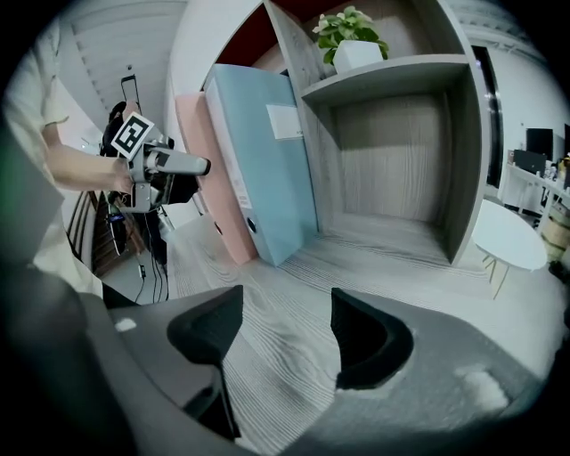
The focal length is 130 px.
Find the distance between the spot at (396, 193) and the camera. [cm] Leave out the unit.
25.2
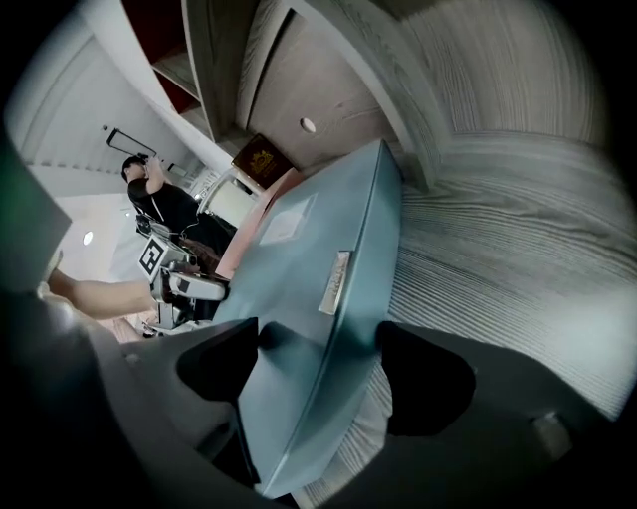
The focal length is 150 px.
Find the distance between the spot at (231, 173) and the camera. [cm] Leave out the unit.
111.5
